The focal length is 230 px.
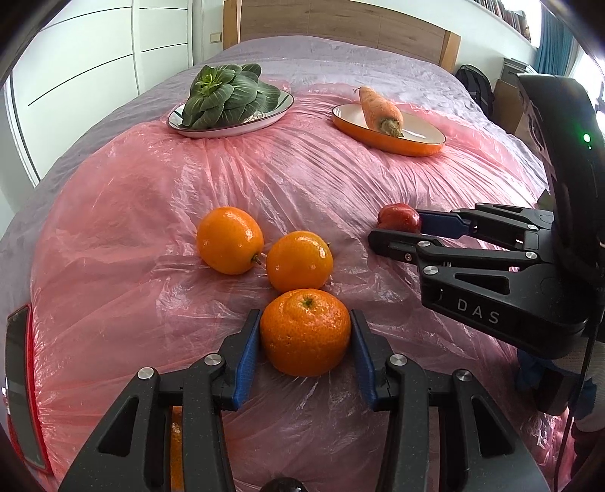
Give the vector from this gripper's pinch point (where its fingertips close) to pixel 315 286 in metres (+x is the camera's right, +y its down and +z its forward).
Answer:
(0.006, -0.019, -0.009)

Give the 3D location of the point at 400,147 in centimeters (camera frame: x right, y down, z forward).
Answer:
(11.3, -12.6, 23.3)

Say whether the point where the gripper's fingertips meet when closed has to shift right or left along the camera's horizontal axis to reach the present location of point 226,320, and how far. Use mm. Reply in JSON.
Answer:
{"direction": "left", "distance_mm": 40}

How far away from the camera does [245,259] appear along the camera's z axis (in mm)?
127

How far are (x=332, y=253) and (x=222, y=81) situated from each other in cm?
24.4

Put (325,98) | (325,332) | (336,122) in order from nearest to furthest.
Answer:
(325,332) → (336,122) → (325,98)

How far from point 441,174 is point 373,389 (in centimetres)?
23.7

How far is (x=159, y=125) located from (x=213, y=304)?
0.274 m

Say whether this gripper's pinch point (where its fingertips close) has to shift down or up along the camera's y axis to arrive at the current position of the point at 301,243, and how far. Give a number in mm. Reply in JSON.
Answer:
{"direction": "up", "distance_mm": 41}

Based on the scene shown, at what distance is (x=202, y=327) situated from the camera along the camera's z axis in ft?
0.357

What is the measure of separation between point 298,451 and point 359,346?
0.193 ft

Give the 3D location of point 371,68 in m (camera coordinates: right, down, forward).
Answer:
(0.281, -0.783, 0.702)

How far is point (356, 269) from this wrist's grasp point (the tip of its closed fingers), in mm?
42

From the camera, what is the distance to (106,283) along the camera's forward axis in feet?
0.350

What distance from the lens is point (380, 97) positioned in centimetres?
27.0

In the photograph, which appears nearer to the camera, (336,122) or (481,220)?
(481,220)

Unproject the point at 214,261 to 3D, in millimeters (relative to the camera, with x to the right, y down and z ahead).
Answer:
(-50, 3, 123)

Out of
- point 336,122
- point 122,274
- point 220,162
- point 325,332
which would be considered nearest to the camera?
point 325,332

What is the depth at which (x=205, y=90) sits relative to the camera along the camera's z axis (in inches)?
8.14

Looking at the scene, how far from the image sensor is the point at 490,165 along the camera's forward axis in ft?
0.850

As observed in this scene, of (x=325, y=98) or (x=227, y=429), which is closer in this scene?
(x=227, y=429)

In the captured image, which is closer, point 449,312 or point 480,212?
point 449,312

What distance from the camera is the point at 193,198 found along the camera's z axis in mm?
153

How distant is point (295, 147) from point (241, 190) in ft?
0.278

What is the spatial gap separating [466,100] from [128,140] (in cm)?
133.1

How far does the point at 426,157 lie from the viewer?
24.1 cm

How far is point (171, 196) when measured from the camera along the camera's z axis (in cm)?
14.9
